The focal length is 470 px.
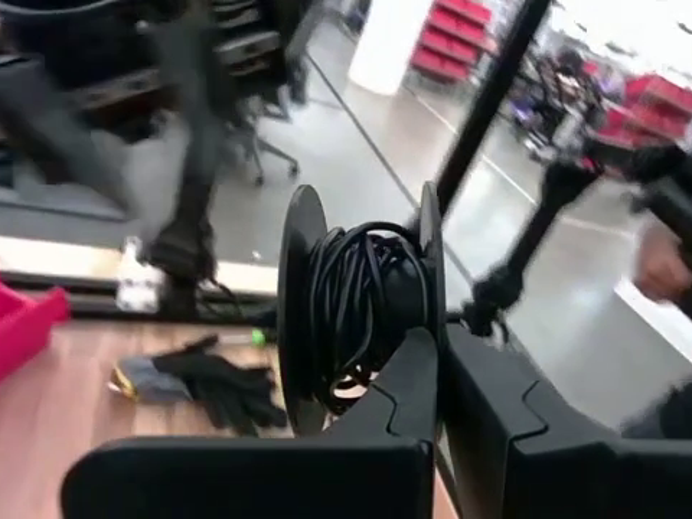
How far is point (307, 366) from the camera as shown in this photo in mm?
118

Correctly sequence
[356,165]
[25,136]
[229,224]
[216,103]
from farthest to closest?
[356,165]
[229,224]
[216,103]
[25,136]

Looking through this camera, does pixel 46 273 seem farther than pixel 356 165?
No

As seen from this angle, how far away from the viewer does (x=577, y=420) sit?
0.059 m

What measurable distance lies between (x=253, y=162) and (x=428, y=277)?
3.357 m

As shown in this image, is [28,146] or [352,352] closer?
[352,352]

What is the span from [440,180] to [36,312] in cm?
58.0

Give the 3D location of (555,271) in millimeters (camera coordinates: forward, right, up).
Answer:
(3338, 1566, -91)

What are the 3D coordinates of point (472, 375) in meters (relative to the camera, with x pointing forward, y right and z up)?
(0.075, 0.021, -0.019)

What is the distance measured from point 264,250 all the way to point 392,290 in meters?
2.438

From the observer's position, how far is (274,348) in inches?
30.50

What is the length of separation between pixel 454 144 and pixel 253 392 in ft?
1.562

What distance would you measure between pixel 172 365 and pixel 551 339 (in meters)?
2.416

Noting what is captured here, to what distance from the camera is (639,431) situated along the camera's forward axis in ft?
2.226

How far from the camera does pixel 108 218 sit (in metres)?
2.318

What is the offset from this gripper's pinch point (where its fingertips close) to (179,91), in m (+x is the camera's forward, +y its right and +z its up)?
(0.125, -0.100, 0.101)

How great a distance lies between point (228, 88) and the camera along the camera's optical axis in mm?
260

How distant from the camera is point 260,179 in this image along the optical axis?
3.167 m

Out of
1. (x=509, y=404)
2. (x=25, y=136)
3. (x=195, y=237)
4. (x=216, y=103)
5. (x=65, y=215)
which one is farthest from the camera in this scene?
(x=65, y=215)

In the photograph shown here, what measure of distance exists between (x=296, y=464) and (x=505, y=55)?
28.14 inches

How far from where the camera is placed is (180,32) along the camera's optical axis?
22.4 centimetres

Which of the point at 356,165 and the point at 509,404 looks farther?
the point at 356,165

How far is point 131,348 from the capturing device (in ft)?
2.275

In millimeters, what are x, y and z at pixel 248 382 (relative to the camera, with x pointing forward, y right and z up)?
(651, -131, -168)

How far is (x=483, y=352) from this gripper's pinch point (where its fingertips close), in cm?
2.5

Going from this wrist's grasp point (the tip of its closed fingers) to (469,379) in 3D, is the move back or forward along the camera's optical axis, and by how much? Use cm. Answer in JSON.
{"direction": "back", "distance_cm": 3.3}

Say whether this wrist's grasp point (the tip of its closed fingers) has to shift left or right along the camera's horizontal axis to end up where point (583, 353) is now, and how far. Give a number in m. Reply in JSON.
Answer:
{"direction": "right", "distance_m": 1.337}
